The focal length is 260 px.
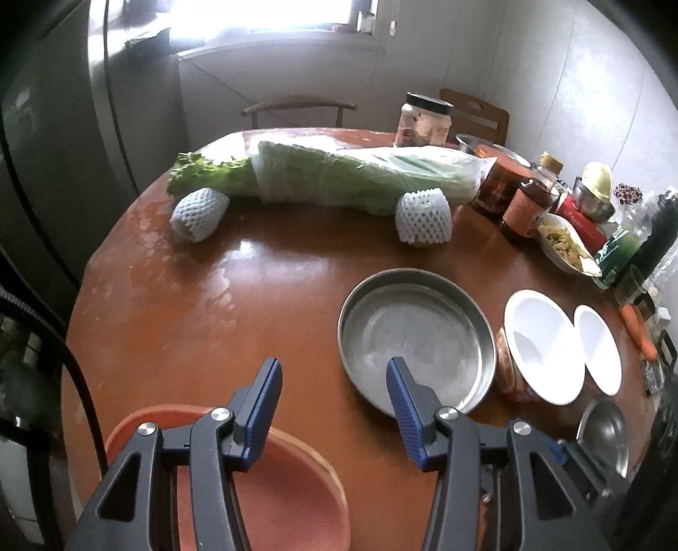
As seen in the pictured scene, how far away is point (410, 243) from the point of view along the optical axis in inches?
10.62

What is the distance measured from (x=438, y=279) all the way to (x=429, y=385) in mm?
99

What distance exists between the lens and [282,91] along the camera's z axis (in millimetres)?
874

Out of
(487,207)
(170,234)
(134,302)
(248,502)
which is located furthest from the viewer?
(487,207)

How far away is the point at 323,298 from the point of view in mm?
232

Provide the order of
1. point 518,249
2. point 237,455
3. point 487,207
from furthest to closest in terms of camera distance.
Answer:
point 487,207, point 518,249, point 237,455

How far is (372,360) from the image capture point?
0.20 meters

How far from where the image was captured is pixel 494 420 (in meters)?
0.17

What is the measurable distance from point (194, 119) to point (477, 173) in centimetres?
119.7

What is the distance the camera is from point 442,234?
0.25 metres

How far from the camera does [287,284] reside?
0.780 ft

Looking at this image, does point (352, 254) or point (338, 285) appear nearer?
point (338, 285)

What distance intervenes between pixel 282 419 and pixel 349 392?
54 millimetres

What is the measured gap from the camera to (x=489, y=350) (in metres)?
0.20

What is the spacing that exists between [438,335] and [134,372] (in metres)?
0.27

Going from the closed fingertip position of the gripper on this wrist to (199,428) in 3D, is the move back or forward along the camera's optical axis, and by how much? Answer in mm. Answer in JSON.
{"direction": "back", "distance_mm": 63}

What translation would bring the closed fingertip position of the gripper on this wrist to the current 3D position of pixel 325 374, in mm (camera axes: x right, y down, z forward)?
(-8, 25, 61)

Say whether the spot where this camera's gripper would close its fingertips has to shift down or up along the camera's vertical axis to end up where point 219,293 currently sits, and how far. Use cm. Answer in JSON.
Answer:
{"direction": "up", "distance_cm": 3.7}

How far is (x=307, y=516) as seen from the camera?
112 mm

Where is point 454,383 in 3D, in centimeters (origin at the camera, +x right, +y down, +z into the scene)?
(9.8, 7.3, 19.3)

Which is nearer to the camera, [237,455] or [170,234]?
[237,455]

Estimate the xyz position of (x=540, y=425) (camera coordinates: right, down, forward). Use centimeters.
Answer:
(19.6, 12.5, 16.9)

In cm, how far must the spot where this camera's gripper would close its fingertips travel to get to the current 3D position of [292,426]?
7.4

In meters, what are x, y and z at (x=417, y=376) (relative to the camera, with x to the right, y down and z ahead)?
(0.065, 0.065, 0.196)

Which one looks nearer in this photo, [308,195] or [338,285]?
[338,285]

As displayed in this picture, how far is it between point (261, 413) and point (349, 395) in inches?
4.37

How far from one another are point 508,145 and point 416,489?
56.99 inches
